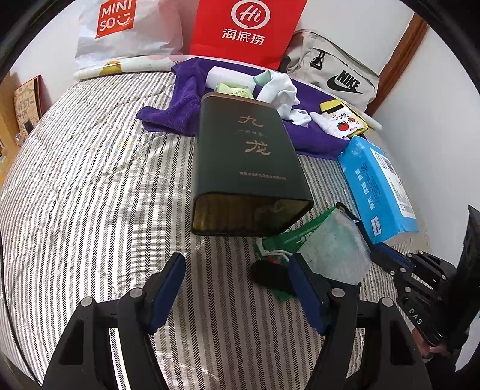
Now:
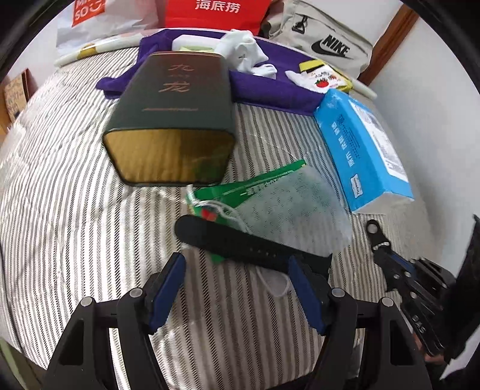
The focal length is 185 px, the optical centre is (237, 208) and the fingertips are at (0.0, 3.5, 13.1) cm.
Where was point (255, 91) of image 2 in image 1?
[295, 140]
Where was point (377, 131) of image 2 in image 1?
[392, 175]
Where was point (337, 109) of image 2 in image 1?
[361, 157]
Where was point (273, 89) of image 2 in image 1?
[311, 139]
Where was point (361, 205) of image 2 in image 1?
[379, 242]
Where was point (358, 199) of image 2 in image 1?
[378, 237]
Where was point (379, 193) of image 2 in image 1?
[395, 233]
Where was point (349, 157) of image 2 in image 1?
[370, 201]
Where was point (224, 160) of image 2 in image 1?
[290, 217]
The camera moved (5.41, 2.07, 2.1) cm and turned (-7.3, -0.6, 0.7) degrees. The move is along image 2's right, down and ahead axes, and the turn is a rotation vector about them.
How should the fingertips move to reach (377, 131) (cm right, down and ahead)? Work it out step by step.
Match in image 1: (392, 175)
Lens distortion: too large to triangulate
Depth by eye ~ 16.2 cm
Right of the camera ~ 17.1 cm
Down from the camera ~ -9.3 cm
From the fingertips = (right, down, depth) - fingertips = (17.1, -9.3, 16.2) - (0.0, 3.5, 13.1) = (17.1, -12.8, 3.1) cm
If I closed now, would that point be between the fingertips? no
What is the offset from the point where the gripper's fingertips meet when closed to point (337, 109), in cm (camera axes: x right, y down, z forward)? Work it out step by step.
Match in image 1: (361, 157)
Lens distortion: too large to triangulate
Depth by eye ~ 17.5 cm
Right of the camera ~ 12.1 cm
Down from the camera ~ -12.0 cm
From the fingertips = (right, down, depth) - fingertips = (12.1, -12.0, 17.5) - (0.0, 3.5, 13.1) = (12.1, -15.5, 4.4) cm
If I closed now, would that point be between the fingertips? no
